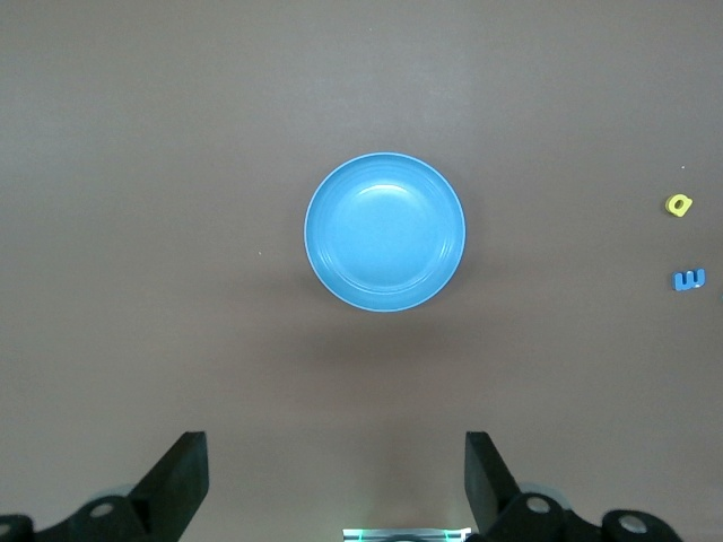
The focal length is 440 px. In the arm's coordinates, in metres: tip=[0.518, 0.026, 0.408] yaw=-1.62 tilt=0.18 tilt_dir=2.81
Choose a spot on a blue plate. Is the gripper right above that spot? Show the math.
Blue plate: pixel (384, 232)
Going straight down, the gripper lands at: (373, 241)
Error right in the image ~ 0.014 m
Error up in the image ~ 0.012 m
Image right, in the arm's axes = (cos(yaw), sin(yaw)) = (cos(-1.62), sin(-1.62)) = (-0.049, -0.999)
Image up, in the arm's axes = (-sin(yaw), cos(yaw)) = (0.999, -0.049)
Move = error right * image right + error up * image up = 0.014 * (-0.049, -0.999) + 0.012 * (0.999, -0.049) = (0.011, -0.015) m
New position = tip + move = (0.518, 0.026) + (0.011, -0.015) = (0.529, 0.011) m
Distance to move = sqrt(0.011**2 + (-0.015)**2) = 0.019 m
Lined up (within 0.02 m)? 0.019 < 0.02, so yes
